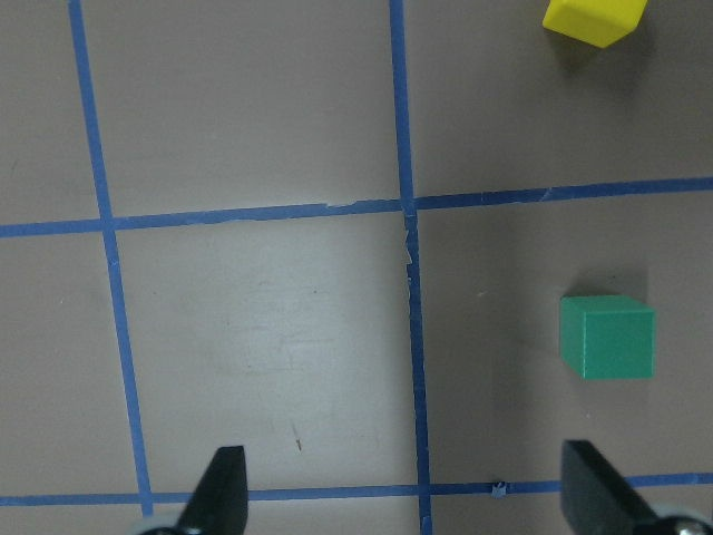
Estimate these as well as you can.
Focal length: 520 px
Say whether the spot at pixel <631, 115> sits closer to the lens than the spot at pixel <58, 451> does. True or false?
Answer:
true
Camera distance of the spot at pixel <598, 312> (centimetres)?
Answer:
35.4
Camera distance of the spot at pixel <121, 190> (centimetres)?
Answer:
40.7
